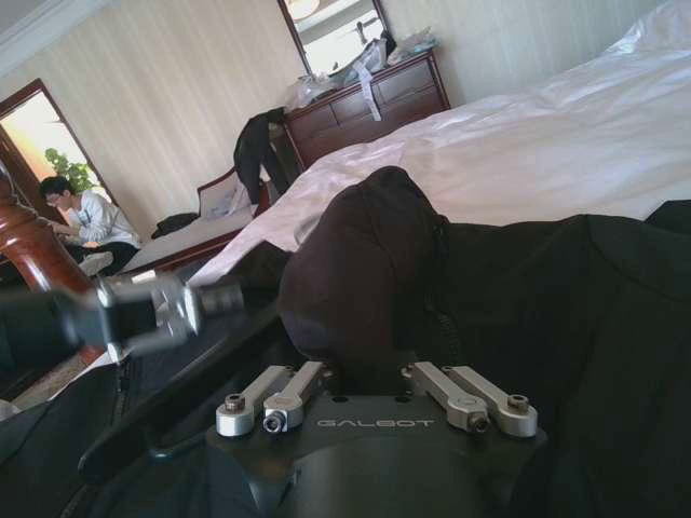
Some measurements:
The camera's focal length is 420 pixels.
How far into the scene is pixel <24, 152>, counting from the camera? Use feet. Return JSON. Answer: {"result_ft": 14.2}
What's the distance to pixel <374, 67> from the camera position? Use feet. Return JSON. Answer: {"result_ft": 9.5}
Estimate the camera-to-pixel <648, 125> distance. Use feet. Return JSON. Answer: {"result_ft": 1.7}
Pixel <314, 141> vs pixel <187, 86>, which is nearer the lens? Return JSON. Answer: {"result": "pixel <314, 141>"}
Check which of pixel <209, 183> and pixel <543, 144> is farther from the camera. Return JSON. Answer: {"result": "pixel <209, 183>"}
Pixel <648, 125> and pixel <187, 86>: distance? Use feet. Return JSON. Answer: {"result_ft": 12.5}
